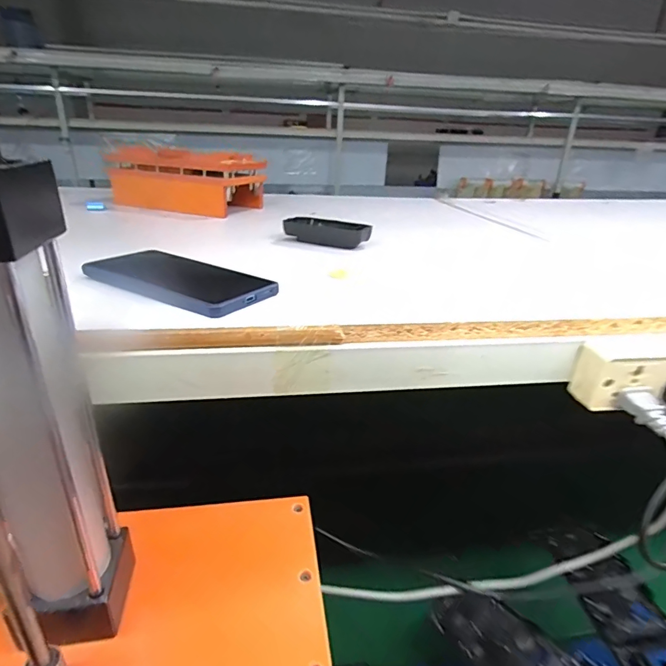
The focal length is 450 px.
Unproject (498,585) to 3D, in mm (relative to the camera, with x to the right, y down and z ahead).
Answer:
(157, 240, 428)

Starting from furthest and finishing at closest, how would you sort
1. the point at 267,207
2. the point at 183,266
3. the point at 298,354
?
the point at 267,207
the point at 183,266
the point at 298,354

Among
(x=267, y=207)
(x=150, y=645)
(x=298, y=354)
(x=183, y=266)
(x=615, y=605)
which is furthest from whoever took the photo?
(x=267, y=207)

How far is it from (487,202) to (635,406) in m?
0.83

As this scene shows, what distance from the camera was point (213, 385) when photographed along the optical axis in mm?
328

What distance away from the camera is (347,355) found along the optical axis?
33.7 cm

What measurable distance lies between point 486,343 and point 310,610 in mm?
224

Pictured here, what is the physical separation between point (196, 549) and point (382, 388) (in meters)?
0.17

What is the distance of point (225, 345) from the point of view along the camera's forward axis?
1.043 feet

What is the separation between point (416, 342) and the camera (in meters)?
0.34

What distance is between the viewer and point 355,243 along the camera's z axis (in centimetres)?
55.7

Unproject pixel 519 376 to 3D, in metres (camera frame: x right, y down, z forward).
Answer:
(0.152, 0.035, 0.366)

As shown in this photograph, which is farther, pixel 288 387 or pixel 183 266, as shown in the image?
pixel 183 266

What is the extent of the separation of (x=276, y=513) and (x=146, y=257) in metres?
0.28

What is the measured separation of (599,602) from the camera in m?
0.51

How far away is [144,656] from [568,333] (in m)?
0.35

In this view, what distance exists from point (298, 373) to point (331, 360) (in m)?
0.03

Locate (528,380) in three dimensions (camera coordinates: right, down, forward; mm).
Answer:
(161, 40, 371)

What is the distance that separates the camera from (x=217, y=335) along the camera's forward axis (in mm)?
314

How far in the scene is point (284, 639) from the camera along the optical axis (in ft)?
0.74

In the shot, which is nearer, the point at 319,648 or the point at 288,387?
the point at 319,648

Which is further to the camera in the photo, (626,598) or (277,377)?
(626,598)

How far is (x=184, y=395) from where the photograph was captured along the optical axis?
0.33 m
